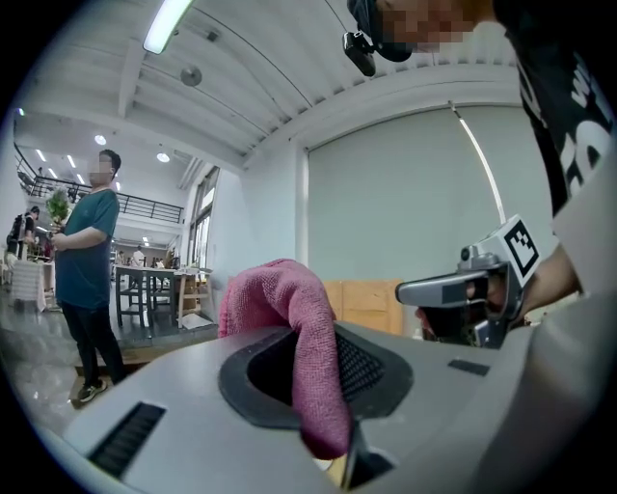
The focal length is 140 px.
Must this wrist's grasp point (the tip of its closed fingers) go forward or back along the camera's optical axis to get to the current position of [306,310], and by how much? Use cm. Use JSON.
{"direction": "back", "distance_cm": 2.2}

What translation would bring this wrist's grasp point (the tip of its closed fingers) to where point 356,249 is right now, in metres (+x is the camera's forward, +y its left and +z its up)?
(1.071, -0.382, 0.054)

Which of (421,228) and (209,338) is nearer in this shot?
(421,228)

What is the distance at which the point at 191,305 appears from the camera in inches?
85.04

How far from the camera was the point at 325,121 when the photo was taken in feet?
4.276

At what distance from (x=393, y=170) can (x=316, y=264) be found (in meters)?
1.111

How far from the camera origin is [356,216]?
1219 mm

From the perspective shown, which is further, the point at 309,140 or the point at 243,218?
the point at 243,218

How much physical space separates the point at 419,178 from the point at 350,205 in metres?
0.642

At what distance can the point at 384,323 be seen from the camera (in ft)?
2.575

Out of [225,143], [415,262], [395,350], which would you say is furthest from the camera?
[225,143]

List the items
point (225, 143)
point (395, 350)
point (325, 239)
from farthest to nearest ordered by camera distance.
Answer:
point (225, 143), point (325, 239), point (395, 350)

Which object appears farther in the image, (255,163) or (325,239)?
(255,163)

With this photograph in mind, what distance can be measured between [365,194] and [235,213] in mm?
1858

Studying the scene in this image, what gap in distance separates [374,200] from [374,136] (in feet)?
2.495

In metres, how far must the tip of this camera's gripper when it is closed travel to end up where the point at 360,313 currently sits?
0.911

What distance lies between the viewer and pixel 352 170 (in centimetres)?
129.6

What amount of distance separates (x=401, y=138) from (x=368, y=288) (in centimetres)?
141.7

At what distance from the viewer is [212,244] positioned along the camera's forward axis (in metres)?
2.470

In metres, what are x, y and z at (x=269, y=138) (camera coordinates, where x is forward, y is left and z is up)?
(1.676, 0.545, 1.523)

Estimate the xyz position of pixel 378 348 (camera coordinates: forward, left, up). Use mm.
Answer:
(61, -35, -50)

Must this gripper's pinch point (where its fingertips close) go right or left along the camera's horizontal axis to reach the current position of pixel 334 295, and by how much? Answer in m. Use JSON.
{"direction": "right", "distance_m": 0.168}

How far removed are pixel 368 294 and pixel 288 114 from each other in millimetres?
2091

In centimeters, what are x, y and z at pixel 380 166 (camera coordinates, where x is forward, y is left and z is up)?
(115.1, -64.8, 76.1)

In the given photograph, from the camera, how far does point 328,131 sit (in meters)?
1.412

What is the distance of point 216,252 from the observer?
2315mm

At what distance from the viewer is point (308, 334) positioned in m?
0.080
